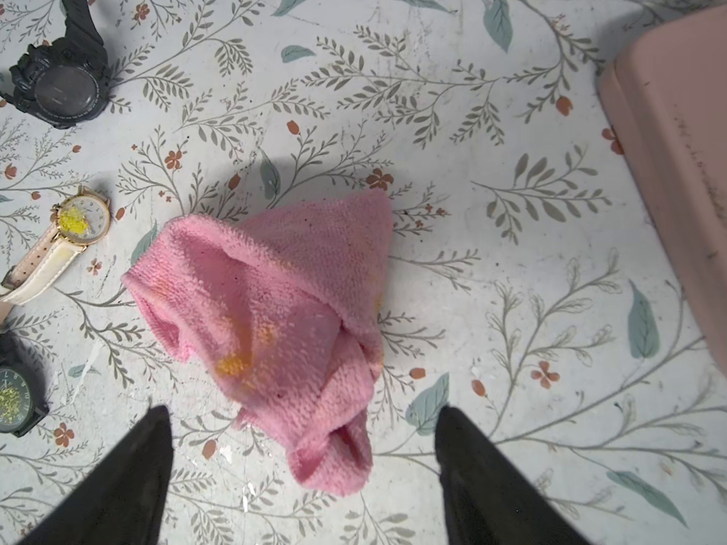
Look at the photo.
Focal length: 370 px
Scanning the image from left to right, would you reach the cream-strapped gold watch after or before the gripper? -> Before
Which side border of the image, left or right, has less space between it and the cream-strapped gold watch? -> Left
